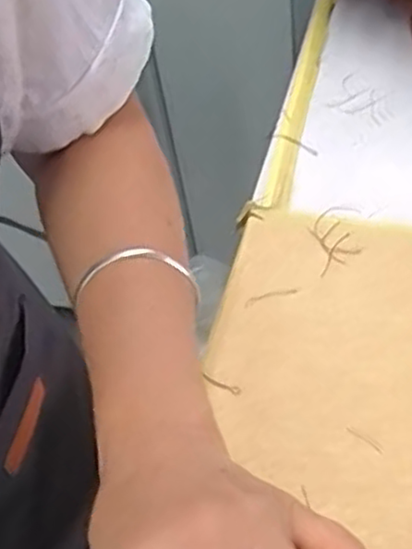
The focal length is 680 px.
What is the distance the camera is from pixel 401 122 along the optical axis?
0.678 metres

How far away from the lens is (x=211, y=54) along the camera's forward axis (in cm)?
105.8

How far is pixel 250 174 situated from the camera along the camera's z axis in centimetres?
110.4

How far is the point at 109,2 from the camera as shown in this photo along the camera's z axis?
0.351m

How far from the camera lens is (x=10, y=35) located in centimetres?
31.0

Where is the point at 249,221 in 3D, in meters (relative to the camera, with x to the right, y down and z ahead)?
(0.041, -0.045, 0.614)

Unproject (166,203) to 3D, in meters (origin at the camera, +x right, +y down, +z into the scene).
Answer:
(-0.019, -0.036, 0.377)

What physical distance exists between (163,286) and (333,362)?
0.218 meters

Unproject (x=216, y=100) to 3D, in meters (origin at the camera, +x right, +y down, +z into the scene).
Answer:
(0.022, -0.263, 1.090)

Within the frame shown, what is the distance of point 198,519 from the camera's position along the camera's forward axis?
7.97 inches

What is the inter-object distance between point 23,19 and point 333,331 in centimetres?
31.6

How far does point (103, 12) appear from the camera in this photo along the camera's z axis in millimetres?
350

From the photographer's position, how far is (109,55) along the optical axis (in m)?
0.356

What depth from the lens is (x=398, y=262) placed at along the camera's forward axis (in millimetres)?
560

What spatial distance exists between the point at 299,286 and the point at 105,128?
0.778 ft

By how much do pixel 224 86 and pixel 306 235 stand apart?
0.542 metres
